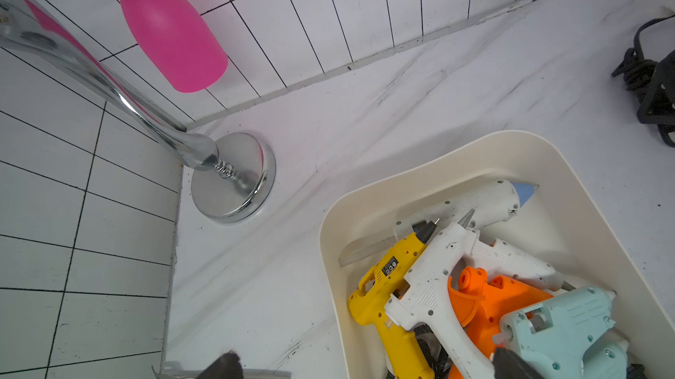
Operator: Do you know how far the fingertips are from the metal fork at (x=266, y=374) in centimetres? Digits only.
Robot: 29.0
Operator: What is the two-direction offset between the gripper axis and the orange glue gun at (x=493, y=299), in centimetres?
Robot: 11.8 to the right and 7.6 down
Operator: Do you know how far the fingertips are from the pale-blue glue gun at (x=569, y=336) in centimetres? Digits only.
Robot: 19.6
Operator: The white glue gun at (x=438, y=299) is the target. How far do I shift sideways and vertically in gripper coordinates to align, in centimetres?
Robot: 6.5 to the right and 6.6 down
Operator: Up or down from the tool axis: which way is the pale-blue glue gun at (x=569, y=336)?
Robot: down
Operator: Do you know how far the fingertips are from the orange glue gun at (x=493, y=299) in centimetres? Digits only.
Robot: 17.8
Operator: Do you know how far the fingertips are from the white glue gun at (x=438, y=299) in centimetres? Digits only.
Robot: 13.5
